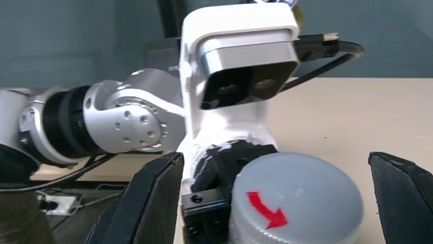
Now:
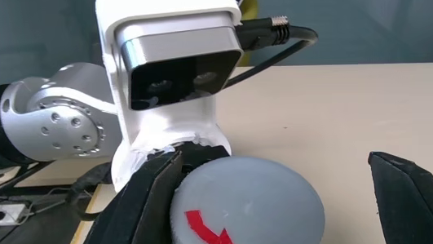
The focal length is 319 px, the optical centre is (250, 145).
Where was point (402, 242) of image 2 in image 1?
on the gripper
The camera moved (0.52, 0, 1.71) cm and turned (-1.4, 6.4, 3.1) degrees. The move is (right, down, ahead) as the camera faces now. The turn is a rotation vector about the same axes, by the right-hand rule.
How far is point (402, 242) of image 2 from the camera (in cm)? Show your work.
In image 1: it moves with the camera, so can't triangulate
Estimated depth ≈ 9.7 cm
